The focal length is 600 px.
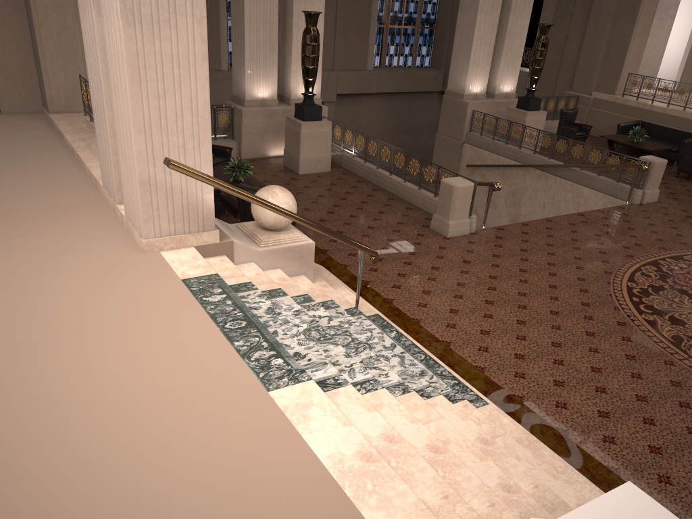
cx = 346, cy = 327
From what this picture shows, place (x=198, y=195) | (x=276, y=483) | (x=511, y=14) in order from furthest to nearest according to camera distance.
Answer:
(x=511, y=14)
(x=198, y=195)
(x=276, y=483)

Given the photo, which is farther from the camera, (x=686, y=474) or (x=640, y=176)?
(x=640, y=176)

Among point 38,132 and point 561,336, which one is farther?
point 38,132

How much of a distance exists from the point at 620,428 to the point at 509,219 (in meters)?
9.60

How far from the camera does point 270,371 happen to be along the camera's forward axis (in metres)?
4.07

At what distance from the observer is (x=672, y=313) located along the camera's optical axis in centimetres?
747

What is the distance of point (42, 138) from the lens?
8790 millimetres

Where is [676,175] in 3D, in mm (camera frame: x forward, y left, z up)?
(13648, -7567, 3495)

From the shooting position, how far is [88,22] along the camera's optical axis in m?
5.63

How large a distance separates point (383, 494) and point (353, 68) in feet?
64.1

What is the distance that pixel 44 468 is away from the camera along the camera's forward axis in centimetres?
315

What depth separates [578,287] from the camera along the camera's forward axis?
7940mm

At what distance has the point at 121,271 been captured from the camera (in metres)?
5.22

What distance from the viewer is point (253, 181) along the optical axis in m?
9.49

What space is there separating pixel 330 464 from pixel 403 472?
474 millimetres

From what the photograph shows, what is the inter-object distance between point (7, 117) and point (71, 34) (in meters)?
1.76

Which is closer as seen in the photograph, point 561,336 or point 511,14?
point 561,336

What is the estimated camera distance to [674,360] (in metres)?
6.48

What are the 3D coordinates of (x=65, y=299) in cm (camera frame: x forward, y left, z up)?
(472, 223, 23)

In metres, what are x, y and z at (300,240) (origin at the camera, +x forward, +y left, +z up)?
(6.49, 0.50, 0.95)

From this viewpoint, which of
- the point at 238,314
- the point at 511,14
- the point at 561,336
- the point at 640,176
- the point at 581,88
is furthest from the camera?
the point at 581,88

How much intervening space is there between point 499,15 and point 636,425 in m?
12.6

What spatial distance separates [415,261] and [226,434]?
5323mm
